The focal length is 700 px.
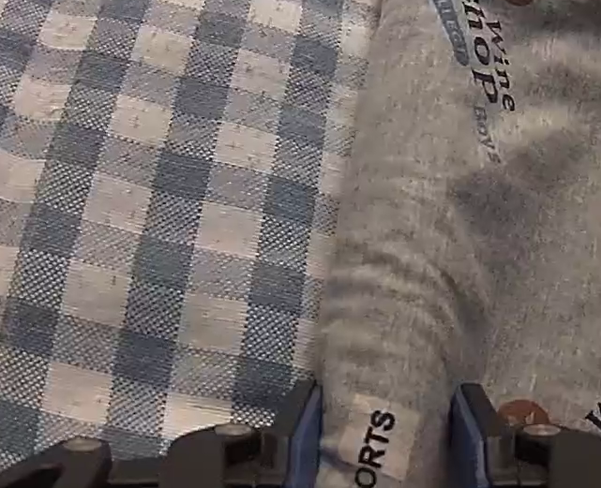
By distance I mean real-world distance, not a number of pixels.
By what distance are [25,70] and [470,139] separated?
0.412 feet

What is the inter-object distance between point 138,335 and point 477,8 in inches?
5.22

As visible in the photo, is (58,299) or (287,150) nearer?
(58,299)

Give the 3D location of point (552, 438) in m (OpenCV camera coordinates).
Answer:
(0.039, 0.031, 0.100)

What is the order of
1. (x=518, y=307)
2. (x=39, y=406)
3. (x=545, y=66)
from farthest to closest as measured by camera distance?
(x=545, y=66) > (x=518, y=307) > (x=39, y=406)

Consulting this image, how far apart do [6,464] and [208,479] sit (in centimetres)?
8.5

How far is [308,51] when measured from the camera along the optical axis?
208mm

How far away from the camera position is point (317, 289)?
18.2 cm

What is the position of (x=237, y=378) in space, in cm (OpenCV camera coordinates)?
(-1.6, 3.3, 16.8)

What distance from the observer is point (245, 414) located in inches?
6.54

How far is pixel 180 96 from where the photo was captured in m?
0.191

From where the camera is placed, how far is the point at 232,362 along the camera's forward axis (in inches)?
6.66

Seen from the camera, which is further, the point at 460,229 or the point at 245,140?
the point at 245,140

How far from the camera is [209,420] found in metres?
0.163

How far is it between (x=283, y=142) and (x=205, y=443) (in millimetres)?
110

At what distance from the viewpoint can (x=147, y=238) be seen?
0.175m

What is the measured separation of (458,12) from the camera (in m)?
0.190
